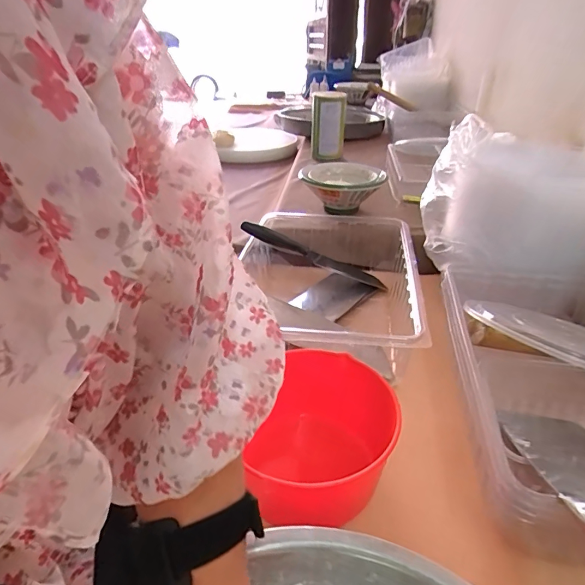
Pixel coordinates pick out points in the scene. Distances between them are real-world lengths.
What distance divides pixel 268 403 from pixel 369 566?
0.567ft

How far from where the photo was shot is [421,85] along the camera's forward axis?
5.870 feet

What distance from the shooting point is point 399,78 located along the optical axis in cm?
187.3

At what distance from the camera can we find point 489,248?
2.114 ft

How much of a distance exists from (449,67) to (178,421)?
197.2 centimetres

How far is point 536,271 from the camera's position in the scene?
616mm

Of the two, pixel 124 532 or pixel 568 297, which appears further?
pixel 568 297

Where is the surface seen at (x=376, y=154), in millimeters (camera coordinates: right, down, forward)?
(296, -488, 1527)

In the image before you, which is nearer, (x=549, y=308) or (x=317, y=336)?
(x=317, y=336)

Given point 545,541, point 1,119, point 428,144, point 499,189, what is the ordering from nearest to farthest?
point 1,119 < point 545,541 < point 499,189 < point 428,144

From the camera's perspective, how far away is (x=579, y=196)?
55.7 cm

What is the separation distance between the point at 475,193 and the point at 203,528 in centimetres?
56.0

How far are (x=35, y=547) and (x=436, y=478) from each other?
38.5cm

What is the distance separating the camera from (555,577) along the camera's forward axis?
0.385m

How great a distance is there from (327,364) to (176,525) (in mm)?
298

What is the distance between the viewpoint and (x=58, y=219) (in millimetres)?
101

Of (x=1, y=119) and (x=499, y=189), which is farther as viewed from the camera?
(x=499, y=189)

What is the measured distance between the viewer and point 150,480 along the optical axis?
8.02 inches

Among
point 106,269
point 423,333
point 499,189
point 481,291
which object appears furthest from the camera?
point 481,291

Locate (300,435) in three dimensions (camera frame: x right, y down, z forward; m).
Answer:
(0.010, 0.173, 0.526)

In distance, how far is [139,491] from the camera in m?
0.209

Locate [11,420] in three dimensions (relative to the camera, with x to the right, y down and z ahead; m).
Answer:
(-0.071, 0.032, 0.110)

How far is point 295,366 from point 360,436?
10.9 cm
